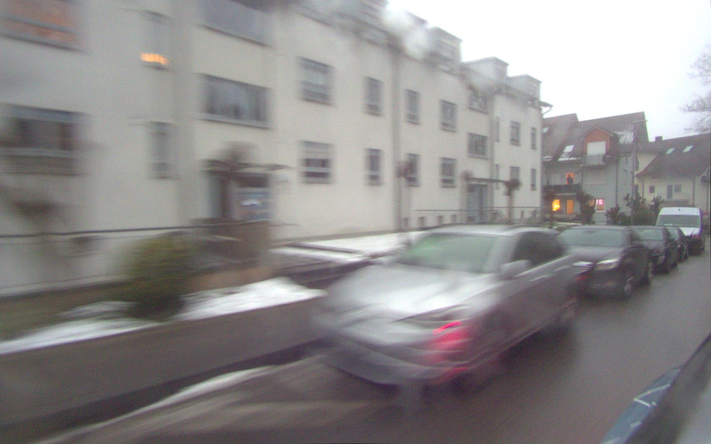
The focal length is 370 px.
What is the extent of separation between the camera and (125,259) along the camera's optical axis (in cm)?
489

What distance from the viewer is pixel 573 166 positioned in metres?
38.9

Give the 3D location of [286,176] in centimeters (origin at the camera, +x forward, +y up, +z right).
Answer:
(1216, 132, -211)

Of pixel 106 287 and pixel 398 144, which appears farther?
pixel 398 144

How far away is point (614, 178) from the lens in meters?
36.4

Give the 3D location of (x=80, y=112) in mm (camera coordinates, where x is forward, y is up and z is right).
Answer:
(8627, 2381, -6340)

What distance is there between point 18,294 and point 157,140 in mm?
5950

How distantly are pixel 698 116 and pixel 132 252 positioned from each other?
178 feet

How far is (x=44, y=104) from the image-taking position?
8.14m

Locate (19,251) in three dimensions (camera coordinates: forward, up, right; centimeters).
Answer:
(786, -69, -709)

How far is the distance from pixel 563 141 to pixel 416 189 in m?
32.6

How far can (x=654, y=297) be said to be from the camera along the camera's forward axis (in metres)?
7.40

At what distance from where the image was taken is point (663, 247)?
1143cm

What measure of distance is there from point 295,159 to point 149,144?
447cm

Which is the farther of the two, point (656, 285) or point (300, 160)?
point (300, 160)

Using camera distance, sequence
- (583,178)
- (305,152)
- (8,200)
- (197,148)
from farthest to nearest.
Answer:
(583,178)
(305,152)
(197,148)
(8,200)

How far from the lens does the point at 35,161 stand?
8.12m

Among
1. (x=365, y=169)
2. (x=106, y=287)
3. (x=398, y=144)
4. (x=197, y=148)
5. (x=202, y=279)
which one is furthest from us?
(x=398, y=144)

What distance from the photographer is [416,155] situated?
16.9 m

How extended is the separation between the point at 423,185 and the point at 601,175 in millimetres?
29969

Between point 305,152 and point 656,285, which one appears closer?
point 656,285

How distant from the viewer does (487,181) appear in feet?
69.3

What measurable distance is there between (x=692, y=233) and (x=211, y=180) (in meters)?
23.6
